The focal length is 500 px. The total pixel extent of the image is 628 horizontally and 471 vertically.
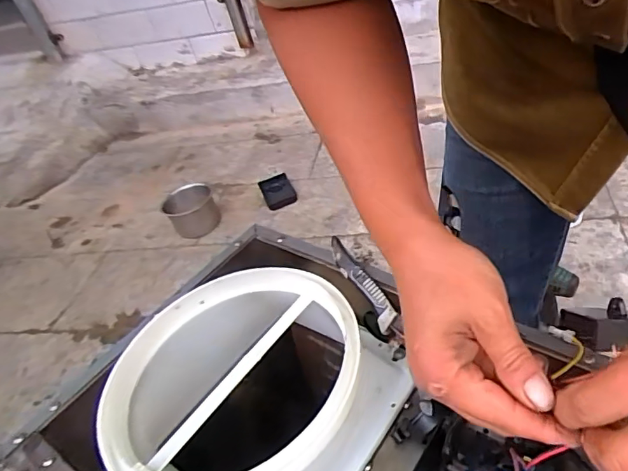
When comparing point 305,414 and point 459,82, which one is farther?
point 305,414

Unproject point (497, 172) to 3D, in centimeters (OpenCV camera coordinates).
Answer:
(19.9, -6.8, 50.7)

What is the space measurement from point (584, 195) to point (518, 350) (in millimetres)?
248

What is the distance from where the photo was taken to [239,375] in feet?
1.333

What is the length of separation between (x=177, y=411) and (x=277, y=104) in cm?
147.6

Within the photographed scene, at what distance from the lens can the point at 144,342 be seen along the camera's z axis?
1.481ft

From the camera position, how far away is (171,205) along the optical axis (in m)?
1.658

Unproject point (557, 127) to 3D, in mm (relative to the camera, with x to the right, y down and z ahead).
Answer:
(214, -95, 406)

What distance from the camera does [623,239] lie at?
1.118 metres

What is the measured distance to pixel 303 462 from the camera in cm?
33.3

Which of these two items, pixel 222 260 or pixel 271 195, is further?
pixel 271 195

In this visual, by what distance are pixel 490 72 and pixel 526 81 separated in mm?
37

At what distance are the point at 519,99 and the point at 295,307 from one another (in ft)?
0.894

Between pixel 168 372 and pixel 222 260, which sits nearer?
pixel 168 372

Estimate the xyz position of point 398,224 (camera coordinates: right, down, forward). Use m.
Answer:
(0.049, -0.007, 0.276)

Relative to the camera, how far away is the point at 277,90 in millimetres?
1849

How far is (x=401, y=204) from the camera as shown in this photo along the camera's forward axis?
0.905 ft

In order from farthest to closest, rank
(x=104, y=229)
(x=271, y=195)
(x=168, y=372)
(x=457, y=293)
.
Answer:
(x=104, y=229) > (x=271, y=195) > (x=168, y=372) > (x=457, y=293)

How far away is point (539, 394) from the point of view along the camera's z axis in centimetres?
22.9

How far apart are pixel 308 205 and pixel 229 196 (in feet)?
0.970

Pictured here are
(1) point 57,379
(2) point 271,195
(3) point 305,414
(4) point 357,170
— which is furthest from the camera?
(2) point 271,195

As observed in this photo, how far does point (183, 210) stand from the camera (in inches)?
66.20

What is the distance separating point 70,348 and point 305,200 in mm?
783
